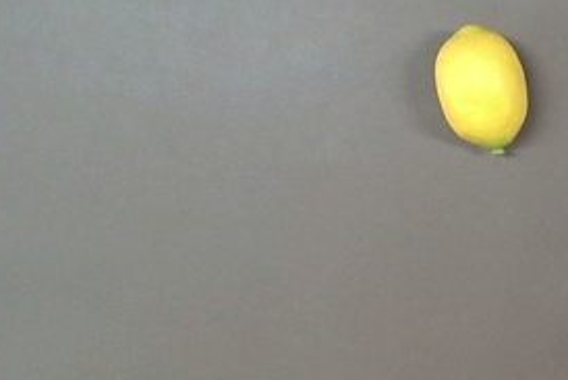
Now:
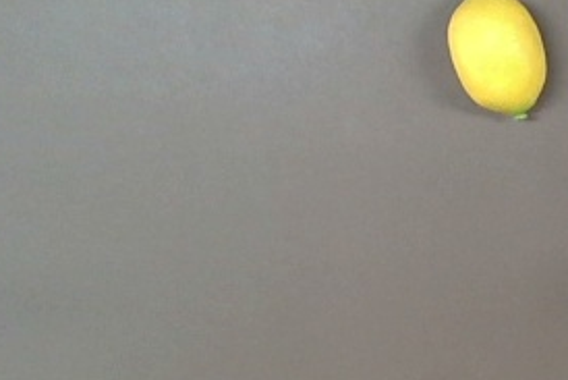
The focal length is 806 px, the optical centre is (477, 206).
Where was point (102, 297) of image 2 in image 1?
[69, 288]
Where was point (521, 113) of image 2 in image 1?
[499, 148]
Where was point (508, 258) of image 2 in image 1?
[474, 288]
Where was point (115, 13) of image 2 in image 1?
[114, 12]
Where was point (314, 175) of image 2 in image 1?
[291, 188]
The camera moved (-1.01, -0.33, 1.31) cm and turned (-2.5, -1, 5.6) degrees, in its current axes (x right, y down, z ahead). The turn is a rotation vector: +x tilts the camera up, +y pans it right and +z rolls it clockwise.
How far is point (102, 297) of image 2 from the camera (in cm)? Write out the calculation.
In image 1: (69, 288)
Lens distortion: small
Corrected for the turn = (69, 288) rotated by (2.5, 1, -5.6) degrees = (96, 290)
Disparity in y = 290 - 297 = -7 px, too small to triangulate
Depth by eye: about 63.1 cm
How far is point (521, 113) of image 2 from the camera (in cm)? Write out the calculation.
In image 1: (499, 148)
Lens distortion: small
Corrected for the turn = (499, 148) rotated by (2.5, 1, -5.6) degrees = (506, 110)
Disparity in x = 506 - 521 = -15 px
Pixels from centre = 506 - 477 = 29 px
Depth = (focal length * move right - pixels from centre * move ahead) / disparity = (806 * (-1.01) - 29 * 1.31) / (-15) = (-814.06 - 37.99) / (-15) = -852.05 / (-15) = 56.8 cm
